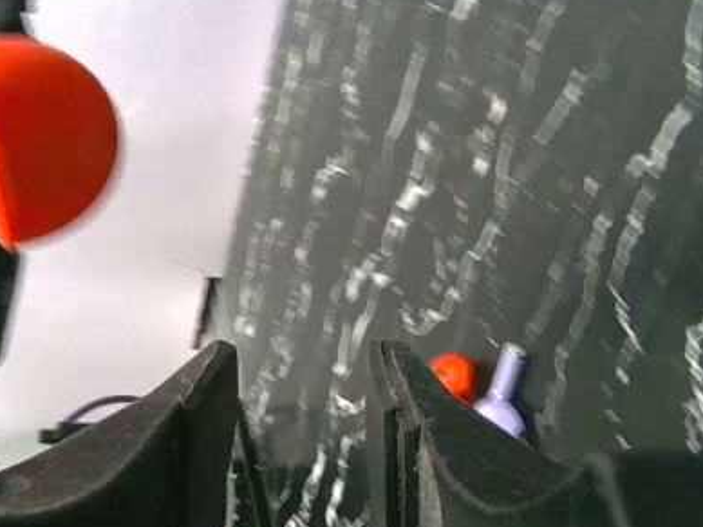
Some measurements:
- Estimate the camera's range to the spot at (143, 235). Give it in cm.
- ~74.7cm
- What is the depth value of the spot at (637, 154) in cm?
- ~20.1cm
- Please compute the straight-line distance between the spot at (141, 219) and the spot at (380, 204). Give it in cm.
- ~43.4cm
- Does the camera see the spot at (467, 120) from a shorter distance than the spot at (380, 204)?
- yes
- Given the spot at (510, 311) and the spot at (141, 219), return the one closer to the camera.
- the spot at (510, 311)
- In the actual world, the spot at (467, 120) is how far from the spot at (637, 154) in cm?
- ~10.4cm
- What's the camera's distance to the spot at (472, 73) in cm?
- ~29.8cm
